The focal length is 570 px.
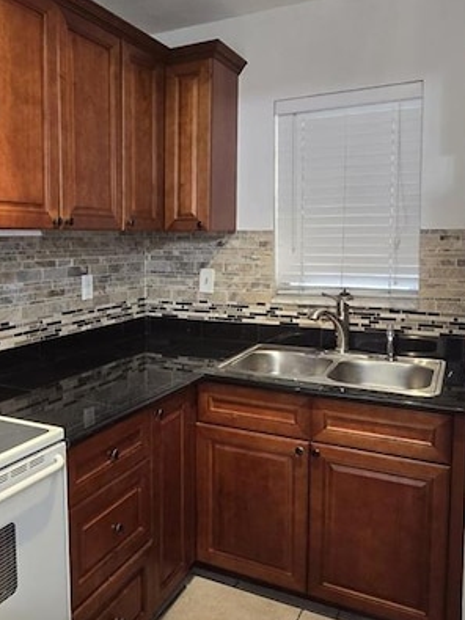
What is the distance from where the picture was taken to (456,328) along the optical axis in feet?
8.15

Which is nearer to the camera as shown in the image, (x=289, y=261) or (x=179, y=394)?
(x=179, y=394)

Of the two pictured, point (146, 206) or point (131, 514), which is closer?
point (131, 514)

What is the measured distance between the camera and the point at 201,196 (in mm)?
2592

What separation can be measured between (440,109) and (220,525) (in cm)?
192

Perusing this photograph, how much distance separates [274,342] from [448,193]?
980mm

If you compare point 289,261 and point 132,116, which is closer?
point 132,116

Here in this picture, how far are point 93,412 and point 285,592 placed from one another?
1164 millimetres

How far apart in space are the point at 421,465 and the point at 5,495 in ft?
4.55

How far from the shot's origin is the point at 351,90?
8.47 ft

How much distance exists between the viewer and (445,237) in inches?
97.7

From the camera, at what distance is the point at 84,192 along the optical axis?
2080 millimetres

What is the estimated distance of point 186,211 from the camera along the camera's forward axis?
261 cm

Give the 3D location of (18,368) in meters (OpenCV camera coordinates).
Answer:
(-0.85, 0.23, 2.17)

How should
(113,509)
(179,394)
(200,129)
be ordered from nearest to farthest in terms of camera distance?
1. (113,509)
2. (179,394)
3. (200,129)

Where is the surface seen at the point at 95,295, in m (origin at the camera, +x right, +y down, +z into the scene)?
(-0.66, -0.07, 2.64)

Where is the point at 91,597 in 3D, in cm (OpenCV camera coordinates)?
(-43, 85, 168)

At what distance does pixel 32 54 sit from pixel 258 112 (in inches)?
49.5

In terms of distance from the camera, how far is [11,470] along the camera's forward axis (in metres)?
1.29

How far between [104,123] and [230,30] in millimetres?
988

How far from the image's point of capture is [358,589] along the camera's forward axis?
2181mm

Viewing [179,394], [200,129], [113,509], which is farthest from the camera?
[200,129]

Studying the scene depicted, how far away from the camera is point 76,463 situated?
5.17 ft
